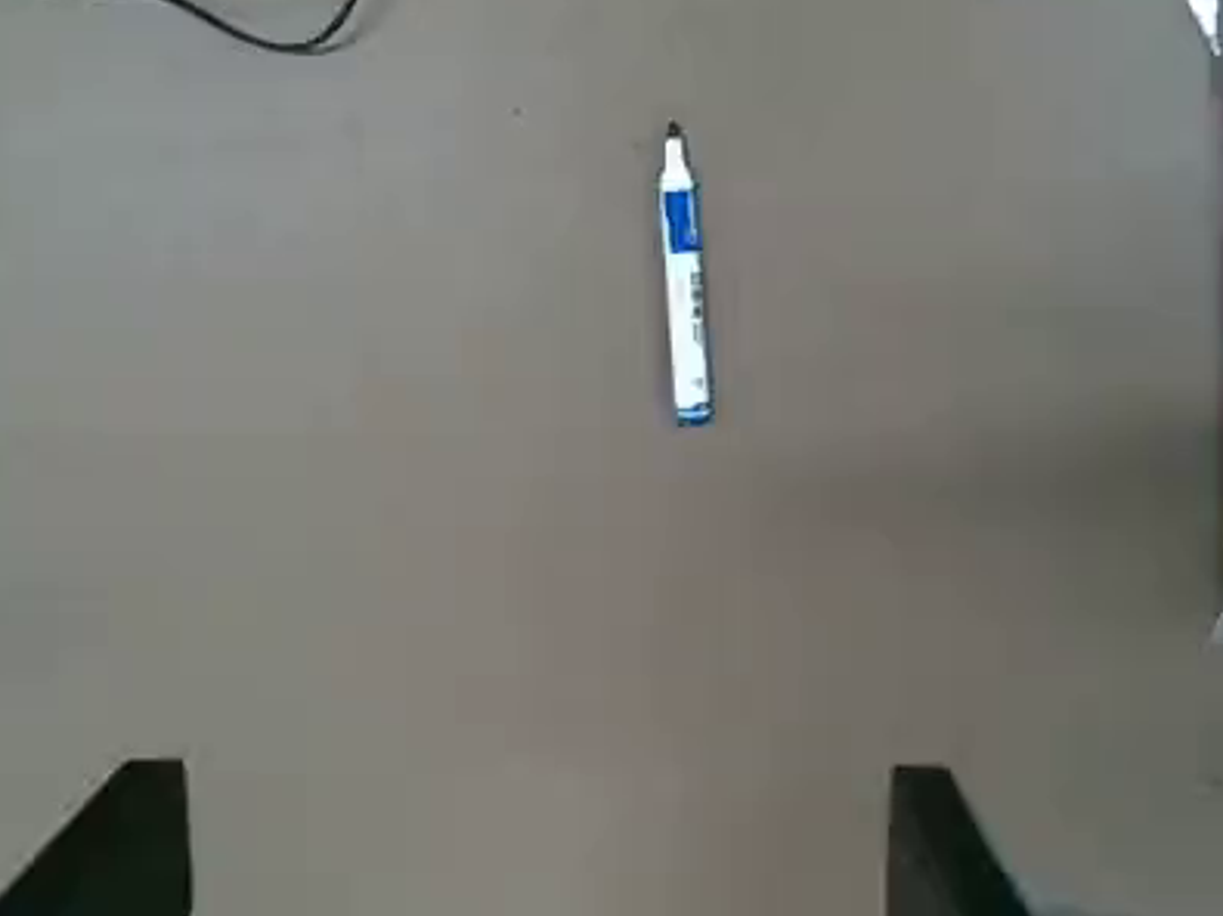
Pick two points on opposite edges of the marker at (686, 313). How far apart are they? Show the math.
True size: about 13.6 cm
Edge pixels: (674, 125), (694, 424)
Size in the image = sqrt((694 - 674)^2 + (424 - 125)^2) = 300 px
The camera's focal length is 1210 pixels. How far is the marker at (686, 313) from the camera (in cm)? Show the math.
Depth = focal length * true size / size in the image = 1210 * 13.6 / 300 = 54.9 cm
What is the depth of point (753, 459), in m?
0.566
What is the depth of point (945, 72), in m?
0.535
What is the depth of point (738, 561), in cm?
57.3
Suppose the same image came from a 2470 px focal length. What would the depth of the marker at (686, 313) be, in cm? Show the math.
Depth = focal length * true size / size in the image = 2470 * 13.6 / 300 = 112.0 cm
